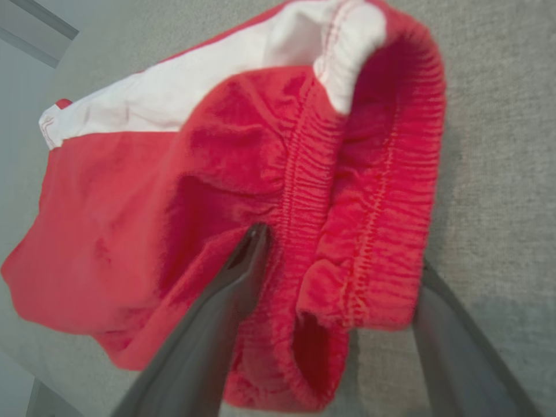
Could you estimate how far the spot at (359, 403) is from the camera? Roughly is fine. It's roughly 4 inches from the lens.
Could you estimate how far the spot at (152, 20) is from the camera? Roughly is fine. It's roughly 10 inches from the lens.
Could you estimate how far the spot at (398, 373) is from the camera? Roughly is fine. It's roughly 3 inches from the lens.
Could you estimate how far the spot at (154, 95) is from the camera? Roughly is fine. It's roughly 7 inches from the lens.
